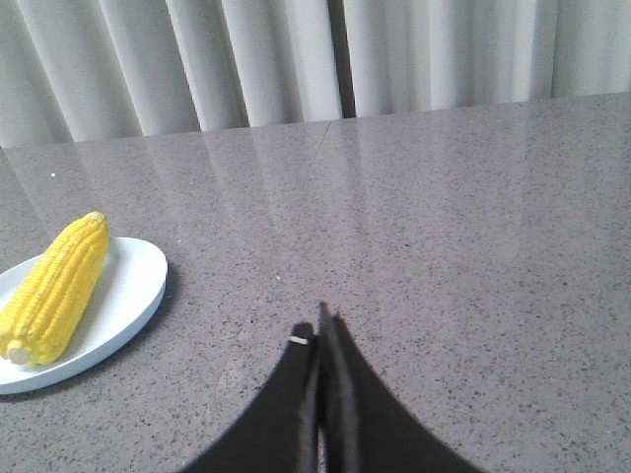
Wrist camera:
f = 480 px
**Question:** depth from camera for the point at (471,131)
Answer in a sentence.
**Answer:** The point at (471,131) lies at roughly 63.5 cm from the camera.

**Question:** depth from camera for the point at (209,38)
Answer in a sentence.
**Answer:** The point at (209,38) lies at roughly 75.8 cm from the camera.

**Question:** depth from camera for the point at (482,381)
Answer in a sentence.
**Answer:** The point at (482,381) lies at roughly 29.6 cm from the camera.

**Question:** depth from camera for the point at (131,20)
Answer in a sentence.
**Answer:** The point at (131,20) lies at roughly 75.2 cm from the camera.

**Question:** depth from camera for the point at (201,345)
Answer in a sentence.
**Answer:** The point at (201,345) lies at roughly 36.3 cm from the camera.

